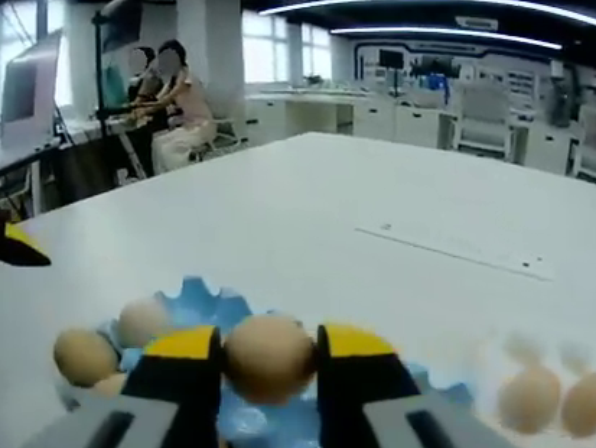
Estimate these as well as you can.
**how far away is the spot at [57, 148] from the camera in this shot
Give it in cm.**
46.0cm.

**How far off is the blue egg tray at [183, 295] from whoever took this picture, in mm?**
244mm.

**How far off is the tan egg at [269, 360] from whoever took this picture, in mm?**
103mm.

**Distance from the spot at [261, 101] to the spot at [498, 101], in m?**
2.378m.

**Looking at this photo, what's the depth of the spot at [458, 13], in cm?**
424.2cm.

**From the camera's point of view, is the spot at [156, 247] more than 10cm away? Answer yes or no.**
Yes.

